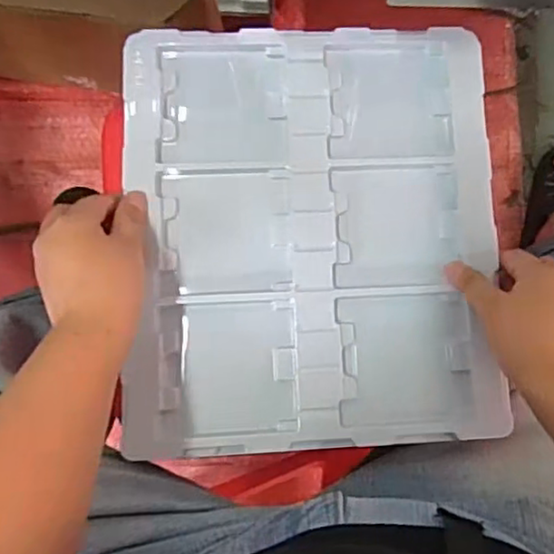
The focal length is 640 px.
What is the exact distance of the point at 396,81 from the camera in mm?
494

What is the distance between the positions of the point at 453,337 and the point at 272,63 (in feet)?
0.829

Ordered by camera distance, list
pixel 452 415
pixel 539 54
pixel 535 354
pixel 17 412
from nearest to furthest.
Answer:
1. pixel 17 412
2. pixel 535 354
3. pixel 452 415
4. pixel 539 54

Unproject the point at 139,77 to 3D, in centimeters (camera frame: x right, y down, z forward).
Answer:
(-10.5, -15.2, 49.3)

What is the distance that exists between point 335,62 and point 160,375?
0.272m

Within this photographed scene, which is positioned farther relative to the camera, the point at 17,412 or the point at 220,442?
the point at 220,442

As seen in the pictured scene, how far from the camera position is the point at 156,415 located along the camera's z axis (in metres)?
0.474

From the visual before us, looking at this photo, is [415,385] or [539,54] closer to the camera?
[415,385]

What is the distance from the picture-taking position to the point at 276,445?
47.1 centimetres

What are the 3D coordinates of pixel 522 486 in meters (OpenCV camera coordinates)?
(0.170, 0.145, 0.443)

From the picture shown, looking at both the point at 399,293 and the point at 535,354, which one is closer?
the point at 535,354

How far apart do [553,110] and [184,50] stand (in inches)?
28.58

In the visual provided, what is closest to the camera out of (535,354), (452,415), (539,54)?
(535,354)

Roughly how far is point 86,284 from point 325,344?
17.3 centimetres

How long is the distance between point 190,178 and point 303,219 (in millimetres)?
92

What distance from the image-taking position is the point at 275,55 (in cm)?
49.3

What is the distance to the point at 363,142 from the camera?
0.491 m

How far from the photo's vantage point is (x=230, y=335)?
0.490 m

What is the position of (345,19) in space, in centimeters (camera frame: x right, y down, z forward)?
(10.0, -38.3, 92.4)

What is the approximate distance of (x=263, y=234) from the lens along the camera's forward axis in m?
0.492

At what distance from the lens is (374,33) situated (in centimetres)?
50.0

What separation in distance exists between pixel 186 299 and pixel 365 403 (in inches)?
6.07

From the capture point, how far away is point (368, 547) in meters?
0.291
